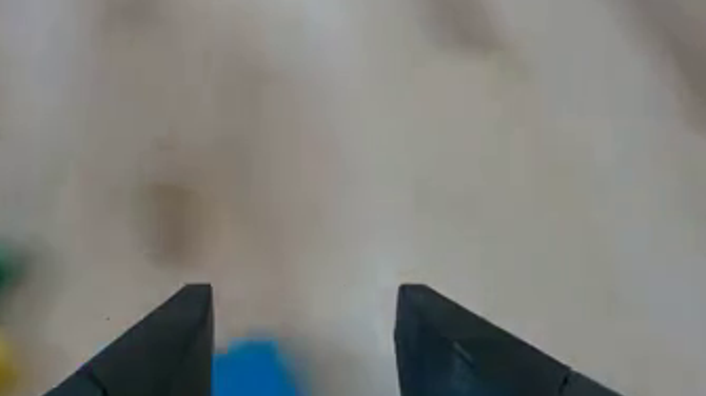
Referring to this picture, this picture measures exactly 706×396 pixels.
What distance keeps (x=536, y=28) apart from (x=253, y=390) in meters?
0.148

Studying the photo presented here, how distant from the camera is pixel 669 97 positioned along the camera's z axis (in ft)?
0.697

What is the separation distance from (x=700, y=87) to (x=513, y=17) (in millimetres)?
59

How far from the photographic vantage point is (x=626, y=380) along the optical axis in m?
0.175

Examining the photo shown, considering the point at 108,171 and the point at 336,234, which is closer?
the point at 336,234

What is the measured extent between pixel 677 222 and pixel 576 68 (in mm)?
57

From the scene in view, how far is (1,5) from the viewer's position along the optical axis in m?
0.284

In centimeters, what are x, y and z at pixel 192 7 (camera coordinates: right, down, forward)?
(-6.3, -7.5, 26.3)

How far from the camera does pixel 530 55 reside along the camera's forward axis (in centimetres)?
22.8

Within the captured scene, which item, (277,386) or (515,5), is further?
(515,5)

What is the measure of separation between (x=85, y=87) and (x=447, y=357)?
0.209 meters

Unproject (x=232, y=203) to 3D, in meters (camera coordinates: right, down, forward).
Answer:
(-0.039, 0.002, 0.215)

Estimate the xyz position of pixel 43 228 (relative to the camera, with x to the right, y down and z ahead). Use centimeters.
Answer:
(-10.6, 1.1, 22.1)

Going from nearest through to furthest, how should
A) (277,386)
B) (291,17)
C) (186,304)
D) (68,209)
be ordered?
(186,304)
(277,386)
(68,209)
(291,17)

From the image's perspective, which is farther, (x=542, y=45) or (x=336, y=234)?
(x=542, y=45)

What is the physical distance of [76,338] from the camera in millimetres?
199

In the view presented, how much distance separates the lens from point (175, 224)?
215mm

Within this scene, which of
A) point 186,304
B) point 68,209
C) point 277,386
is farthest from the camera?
point 68,209

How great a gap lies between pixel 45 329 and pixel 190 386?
0.147 meters

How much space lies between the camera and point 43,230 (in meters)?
0.221

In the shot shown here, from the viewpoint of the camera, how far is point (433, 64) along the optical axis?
0.231 m

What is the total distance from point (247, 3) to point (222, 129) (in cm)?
5.9

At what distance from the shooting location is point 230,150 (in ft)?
0.742
